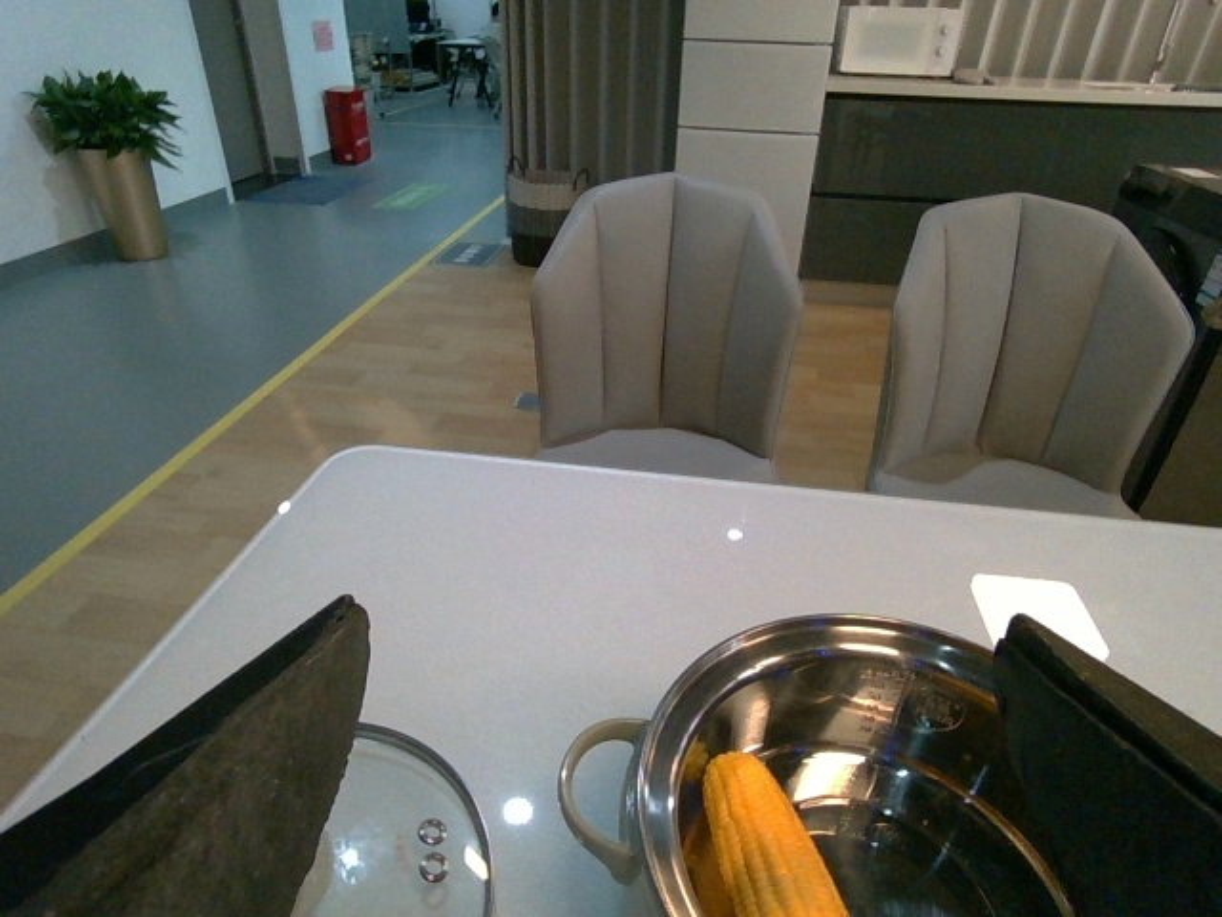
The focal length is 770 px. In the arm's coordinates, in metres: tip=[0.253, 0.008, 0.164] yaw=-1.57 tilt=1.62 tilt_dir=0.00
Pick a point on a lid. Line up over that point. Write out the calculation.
Lid: pixel (405, 835)
Spot straight below the gripper: below the picture
Gap right in the picture ≈ -0.124 m
Gap up in the picture ≈ 0.230 m
Picture right, in the arm's axes = (cos(yaw), sin(yaw)) = (cos(-1.57), sin(-1.57)) = (0.001, -1.000)
Picture up, in the arm's axes = (-sin(yaw), cos(yaw)) = (1.000, 0.001)
Move = gap right × picture right + gap up × picture up = -0.124 × (0.001, -1.000) + 0.230 × (1.000, 0.001) = (0.230, 0.124) m
Target = tip + move = (0.253, 0.008) + (0.230, 0.124) = (0.483, 0.132) m
Distance to move = √(0.230² + 0.124²) = 0.261 m
Lined up before moving (within 0.02 m)? 0.261 ≥ 0.02, so no
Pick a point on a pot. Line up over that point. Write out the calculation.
Pot: pixel (871, 717)
Spot straight below the gripper: below the picture
Gap right in the picture ≈ 0.141 m
Gap up in the picture ≈ 0.226 m
Picture right, in the arm's axes = (cos(yaw), sin(yaw)) = (cos(-1.57), sin(-1.57)) = (0.001, -1.000)
Picture up, in the arm's axes = (-sin(yaw), cos(yaw)) = (1.000, 0.001)
Move = gap right × picture right + gap up × picture up = 0.141 × (0.001, -1.000) + 0.226 × (1.000, 0.001) = (0.226, -0.141) m
Target = tip + move = (0.253, 0.008) + (0.226, -0.141) = (0.479, -0.133) m
Distance to move = √(0.226² + (-0.141)²) = 0.266 m
Lined up before moving (within 0.02 m)? 0.266 ≥ 0.02, so no
